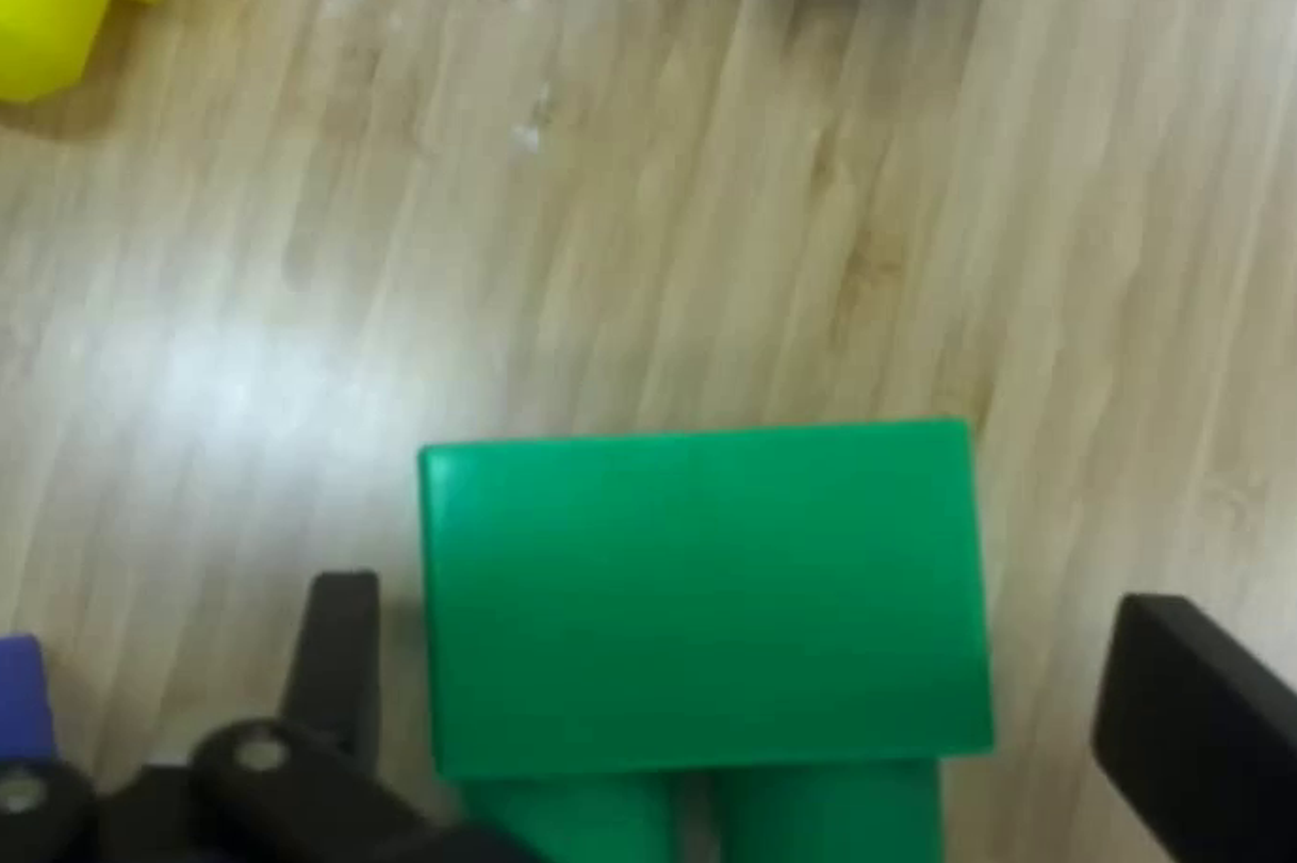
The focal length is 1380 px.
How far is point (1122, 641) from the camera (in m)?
0.159
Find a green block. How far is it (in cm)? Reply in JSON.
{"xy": [705, 603], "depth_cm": 15.1}
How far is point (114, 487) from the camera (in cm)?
18.8
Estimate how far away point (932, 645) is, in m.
0.151
